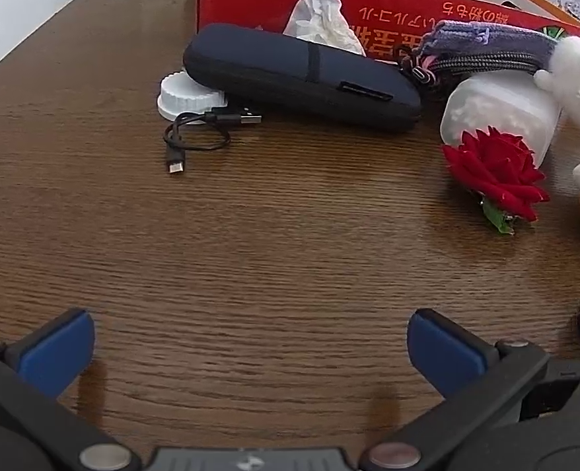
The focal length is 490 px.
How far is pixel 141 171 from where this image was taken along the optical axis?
9.25 inches

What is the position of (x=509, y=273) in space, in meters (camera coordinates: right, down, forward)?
(0.102, 0.019, 0.214)

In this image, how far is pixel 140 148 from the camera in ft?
0.823

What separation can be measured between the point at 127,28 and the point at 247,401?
13.94 inches

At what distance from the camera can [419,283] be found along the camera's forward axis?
0.203 m

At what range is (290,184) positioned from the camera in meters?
0.243

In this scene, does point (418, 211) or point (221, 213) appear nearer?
point (221, 213)

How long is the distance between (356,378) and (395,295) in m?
0.045

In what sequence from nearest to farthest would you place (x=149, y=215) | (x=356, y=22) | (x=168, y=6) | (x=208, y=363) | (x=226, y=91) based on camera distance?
1. (x=208, y=363)
2. (x=149, y=215)
3. (x=226, y=91)
4. (x=356, y=22)
5. (x=168, y=6)

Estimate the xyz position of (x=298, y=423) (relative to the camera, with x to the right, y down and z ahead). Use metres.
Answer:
(0.003, 0.060, 0.150)

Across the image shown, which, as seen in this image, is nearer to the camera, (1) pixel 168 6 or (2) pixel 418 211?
(2) pixel 418 211

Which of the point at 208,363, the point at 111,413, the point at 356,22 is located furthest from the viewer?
the point at 356,22

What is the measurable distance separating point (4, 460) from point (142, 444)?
0.089 meters

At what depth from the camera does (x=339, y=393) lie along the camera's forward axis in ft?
0.527

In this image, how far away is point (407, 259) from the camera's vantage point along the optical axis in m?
0.213

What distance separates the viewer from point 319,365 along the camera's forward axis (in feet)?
0.552

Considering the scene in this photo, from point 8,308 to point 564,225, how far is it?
0.904ft

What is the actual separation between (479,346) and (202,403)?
3.46 inches

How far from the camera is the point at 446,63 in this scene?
294 mm

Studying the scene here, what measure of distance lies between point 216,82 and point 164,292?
13.2cm

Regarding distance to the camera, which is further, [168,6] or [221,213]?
[168,6]

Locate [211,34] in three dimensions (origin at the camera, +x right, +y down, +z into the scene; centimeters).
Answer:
(-4.7, -12.0, 27.7)

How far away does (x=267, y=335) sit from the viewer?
17.4cm
